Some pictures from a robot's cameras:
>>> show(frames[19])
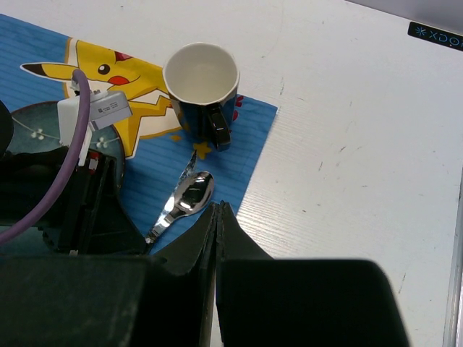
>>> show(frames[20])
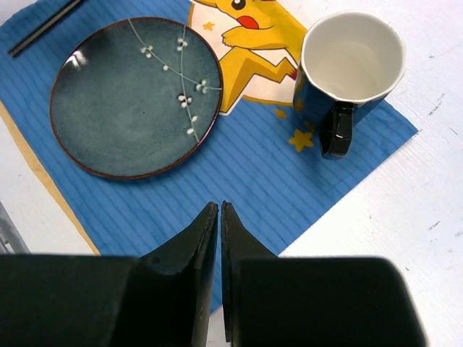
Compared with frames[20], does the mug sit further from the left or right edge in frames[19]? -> right
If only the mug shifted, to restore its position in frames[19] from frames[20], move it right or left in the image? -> left
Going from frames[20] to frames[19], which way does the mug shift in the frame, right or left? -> left
